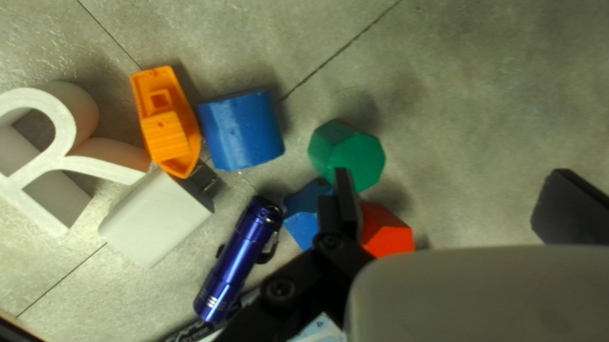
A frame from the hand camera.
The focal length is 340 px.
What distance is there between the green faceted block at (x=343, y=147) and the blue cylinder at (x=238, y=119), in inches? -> I'd say 2.5 inches.
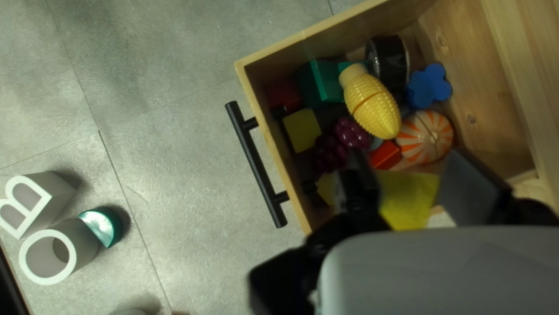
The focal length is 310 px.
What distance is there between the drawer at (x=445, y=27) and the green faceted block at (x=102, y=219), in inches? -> I'd say 16.1 inches.
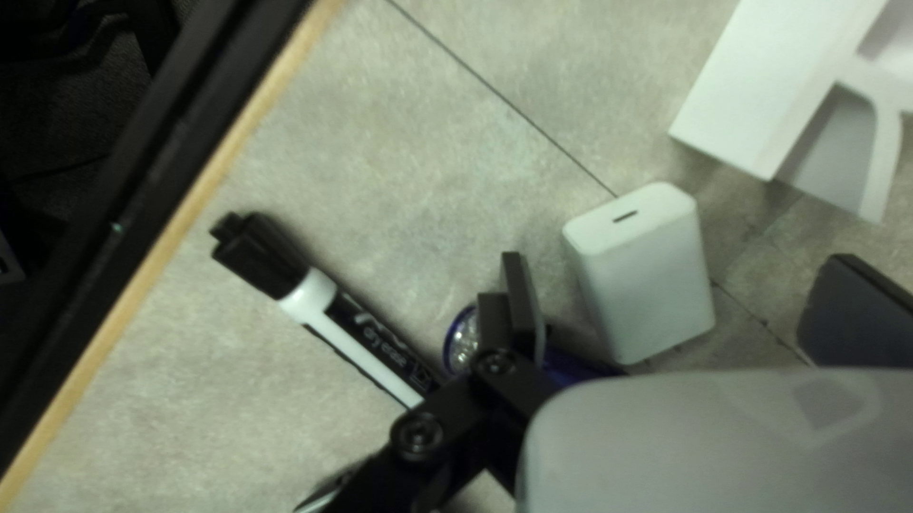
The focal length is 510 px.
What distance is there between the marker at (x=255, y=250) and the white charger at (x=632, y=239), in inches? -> I'd say 4.4 inches.
